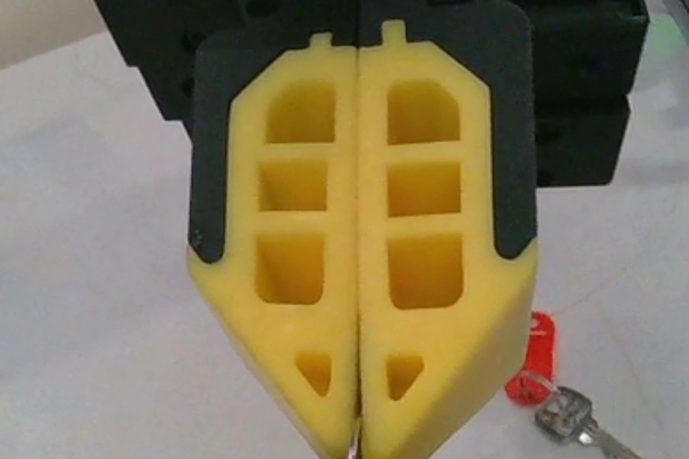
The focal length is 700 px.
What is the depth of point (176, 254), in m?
0.458
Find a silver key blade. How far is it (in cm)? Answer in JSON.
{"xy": [594, 436], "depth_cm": 29.5}
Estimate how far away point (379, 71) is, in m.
0.104
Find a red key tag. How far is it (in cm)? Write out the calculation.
Location: (532, 385)
Opposite edges: (522, 403), (554, 322)
Apparent size = sqrt((554 - 522)**2 + (403 - 322)**2) = 87 px
Physical size ~ 4.2 cm
Depth = focal length * physical size / apparent size = 700 * 4.2 / 87 = 33.8 cm
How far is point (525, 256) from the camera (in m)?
0.095
